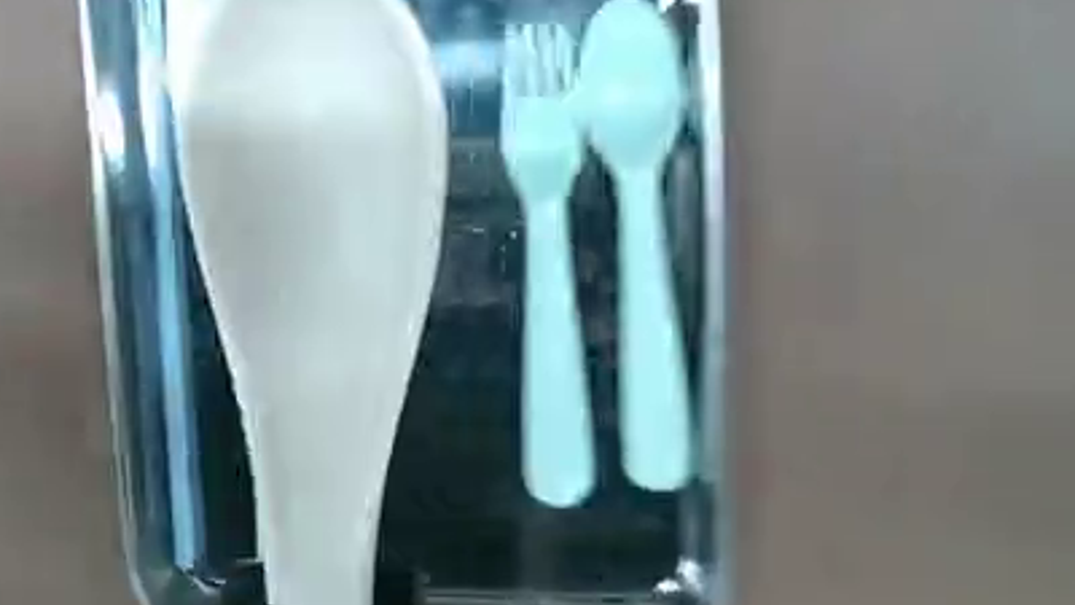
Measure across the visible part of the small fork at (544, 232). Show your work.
Real size ≈ 15.9 cm
Opposite edges: (536, 24), (556, 505)
Size in the image = √((556 - 536)² + (505 - 24)²) = 481 px
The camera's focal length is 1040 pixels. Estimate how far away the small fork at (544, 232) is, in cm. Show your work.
Distance from the camera = focal length × real size / size in the image = 1040 × 15.9 / 481 = 34.4 cm
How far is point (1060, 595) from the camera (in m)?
0.323
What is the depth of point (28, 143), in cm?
38.2
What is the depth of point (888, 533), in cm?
33.1
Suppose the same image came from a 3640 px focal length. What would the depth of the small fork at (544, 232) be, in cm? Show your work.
Distance from the camera = focal length × real size / size in the image = 3640 × 15.9 / 481 = 120.3 cm
